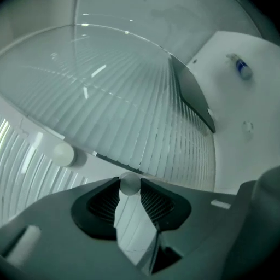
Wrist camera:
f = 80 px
### the depth at the spot at pixel (189,96)?
~26.5 cm

### Estimate the distance between the camera and the small round knob at pixel (130,185).
~10.1 cm

### Which is farther out, the spot at pixel (190,131) or the spot at pixel (154,185)?
the spot at pixel (190,131)

